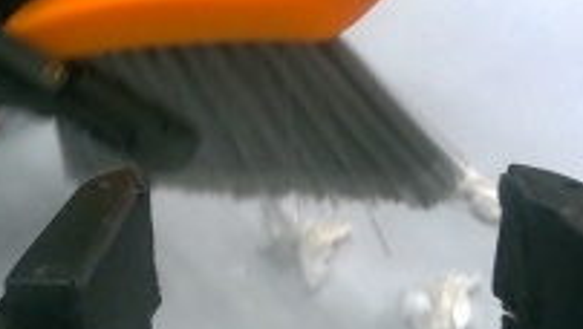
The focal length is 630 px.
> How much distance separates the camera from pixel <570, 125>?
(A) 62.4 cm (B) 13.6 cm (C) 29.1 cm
(C)
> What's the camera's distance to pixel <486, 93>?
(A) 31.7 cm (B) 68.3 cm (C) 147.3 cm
(A)
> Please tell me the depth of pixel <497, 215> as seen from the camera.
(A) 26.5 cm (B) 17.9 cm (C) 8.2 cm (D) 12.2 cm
(A)
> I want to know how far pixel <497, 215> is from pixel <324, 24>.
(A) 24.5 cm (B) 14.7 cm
(B)
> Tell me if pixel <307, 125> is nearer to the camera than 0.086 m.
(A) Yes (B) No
(B)
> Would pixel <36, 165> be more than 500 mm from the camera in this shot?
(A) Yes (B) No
(B)
